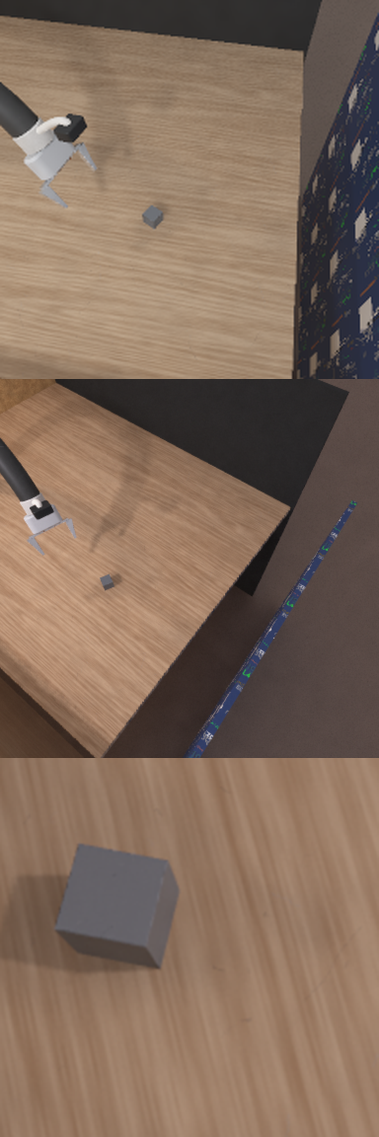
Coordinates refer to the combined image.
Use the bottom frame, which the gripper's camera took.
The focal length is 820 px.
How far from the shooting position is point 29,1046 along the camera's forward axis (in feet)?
1.065

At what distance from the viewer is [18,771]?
1.170ft

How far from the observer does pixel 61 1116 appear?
316 millimetres

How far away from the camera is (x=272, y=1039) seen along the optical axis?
0.314 m

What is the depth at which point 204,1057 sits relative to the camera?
0.315m

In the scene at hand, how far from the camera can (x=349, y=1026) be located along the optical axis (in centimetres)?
31.1

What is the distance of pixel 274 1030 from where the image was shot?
0.315m
